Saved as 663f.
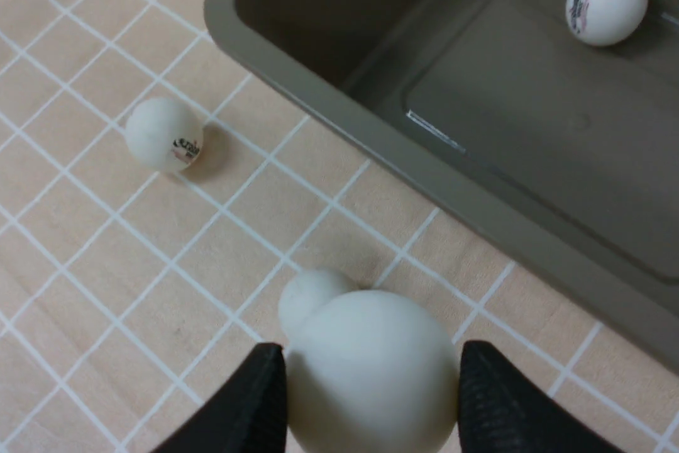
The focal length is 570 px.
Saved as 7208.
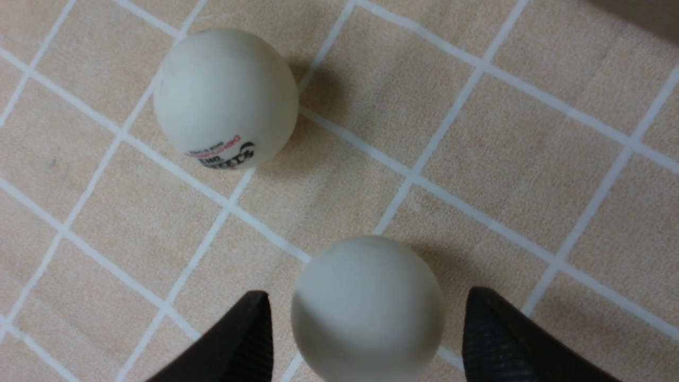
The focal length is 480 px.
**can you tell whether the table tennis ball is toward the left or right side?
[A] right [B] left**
B

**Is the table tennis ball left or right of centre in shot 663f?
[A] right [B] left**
B

